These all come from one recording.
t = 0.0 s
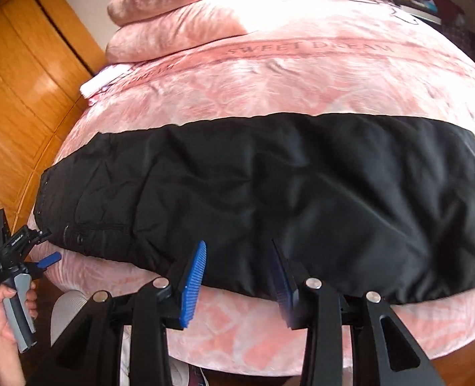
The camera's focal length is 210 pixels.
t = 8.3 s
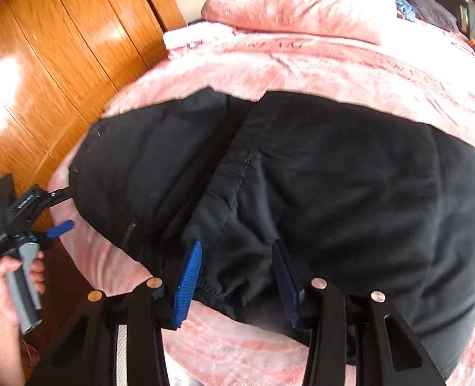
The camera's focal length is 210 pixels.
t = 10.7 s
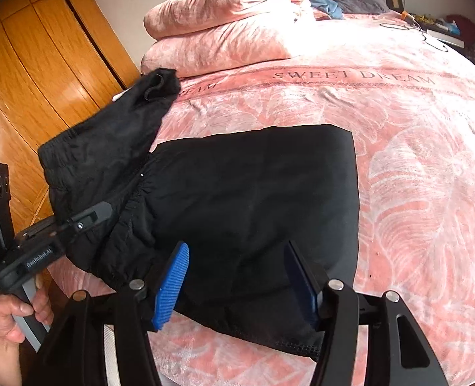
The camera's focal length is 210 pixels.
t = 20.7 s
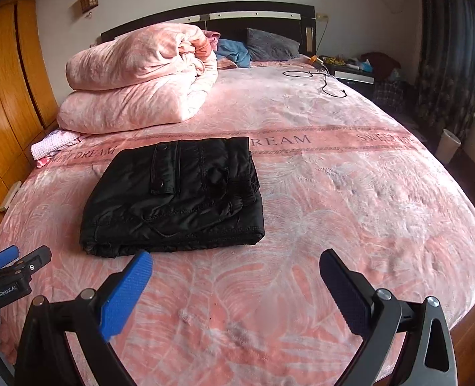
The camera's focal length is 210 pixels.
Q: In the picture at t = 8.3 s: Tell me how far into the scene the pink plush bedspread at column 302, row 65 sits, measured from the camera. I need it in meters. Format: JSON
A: {"estimate_m": 0.330}
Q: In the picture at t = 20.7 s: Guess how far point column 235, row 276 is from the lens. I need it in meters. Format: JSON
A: {"estimate_m": 0.285}
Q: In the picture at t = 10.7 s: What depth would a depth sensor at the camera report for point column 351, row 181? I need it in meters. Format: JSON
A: {"estimate_m": 0.159}
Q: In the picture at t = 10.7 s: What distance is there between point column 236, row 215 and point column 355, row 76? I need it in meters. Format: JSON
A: {"estimate_m": 0.416}
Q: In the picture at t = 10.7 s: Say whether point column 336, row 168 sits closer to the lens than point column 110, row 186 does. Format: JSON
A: {"estimate": true}
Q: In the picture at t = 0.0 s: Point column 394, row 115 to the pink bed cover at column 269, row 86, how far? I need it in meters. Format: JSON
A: {"estimate_m": 0.206}
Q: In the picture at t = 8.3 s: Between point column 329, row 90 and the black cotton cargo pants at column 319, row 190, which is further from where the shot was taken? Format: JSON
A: {"estimate": "point column 329, row 90"}
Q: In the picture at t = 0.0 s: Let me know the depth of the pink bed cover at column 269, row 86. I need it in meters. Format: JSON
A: {"estimate_m": 0.308}
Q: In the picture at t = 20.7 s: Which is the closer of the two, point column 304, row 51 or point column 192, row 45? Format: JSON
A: {"estimate": "point column 192, row 45"}
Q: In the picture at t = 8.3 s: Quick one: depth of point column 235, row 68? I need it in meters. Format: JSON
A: {"estimate_m": 0.390}
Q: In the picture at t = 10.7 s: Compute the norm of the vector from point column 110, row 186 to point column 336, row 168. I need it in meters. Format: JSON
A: {"estimate_m": 0.225}
